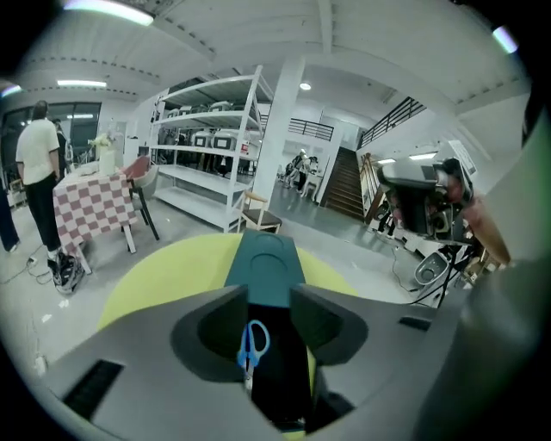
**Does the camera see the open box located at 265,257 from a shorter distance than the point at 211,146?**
Yes

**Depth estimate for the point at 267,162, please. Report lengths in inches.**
61.7 inches

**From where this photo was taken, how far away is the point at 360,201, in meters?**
3.487 meters

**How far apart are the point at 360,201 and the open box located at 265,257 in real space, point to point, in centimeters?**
421.9 centimeters

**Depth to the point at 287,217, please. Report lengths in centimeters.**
196.6 centimeters

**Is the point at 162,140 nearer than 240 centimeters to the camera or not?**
No

